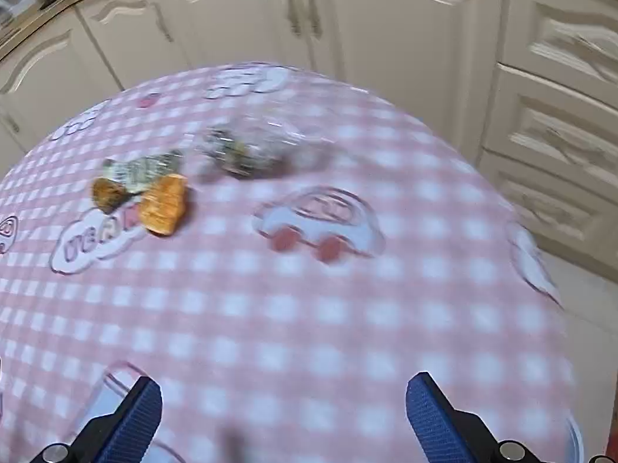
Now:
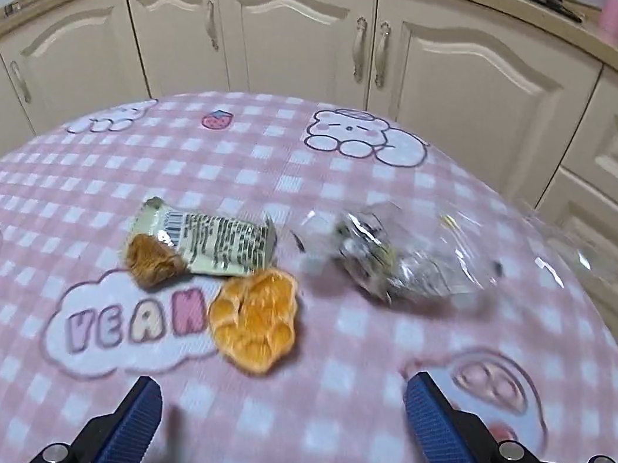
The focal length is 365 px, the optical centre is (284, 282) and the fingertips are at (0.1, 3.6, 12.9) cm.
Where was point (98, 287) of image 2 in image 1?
[81, 222]
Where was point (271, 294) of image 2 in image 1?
[173, 189]
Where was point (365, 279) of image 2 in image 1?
[226, 164]
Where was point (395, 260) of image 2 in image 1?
[245, 147]
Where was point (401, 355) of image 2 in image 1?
[255, 203]
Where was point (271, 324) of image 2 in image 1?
[173, 205]
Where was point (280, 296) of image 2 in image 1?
[178, 189]
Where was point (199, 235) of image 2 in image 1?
[135, 172]
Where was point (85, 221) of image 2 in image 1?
[70, 190]
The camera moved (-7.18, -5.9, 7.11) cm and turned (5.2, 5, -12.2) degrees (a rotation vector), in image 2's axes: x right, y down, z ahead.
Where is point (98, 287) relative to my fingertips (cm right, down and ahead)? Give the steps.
Match in image 1: (81, 222)
Lens distortion: too large to triangulate
Depth by eye ≈ 15.8 cm
Right of the camera ≈ -8.9 cm
Down from the camera ≈ 0.3 cm
From the fingertips = (right, down, depth) − fingertips = (-8.9, 0.3, 15.8) − (0.1, 3.6, 12.9) = (-9.0, -3.3, 2.9) cm
If I closed now, would that point be between the fingertips? no
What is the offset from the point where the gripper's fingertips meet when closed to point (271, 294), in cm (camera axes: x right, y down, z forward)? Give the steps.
Match in image 1: (173, 189)
Lens distortion: too large to triangulate
Depth by eye ≈ 14.0 cm
Right of the camera = (x − centre x) × depth / focal length = (271 − 284) × 14.0 / 365 = -0.5 cm
Down from the camera = (y − centre y) × depth / focal length = (294 − 282) × 14.0 / 365 = 0.5 cm
From the fingertips = (right, down, depth) − fingertips = (-0.5, 0.5, 14.0) − (0.1, 3.6, 12.9) = (-0.6, -3.1, 1.1) cm
If I closed now, would that point be between the fingertips? no
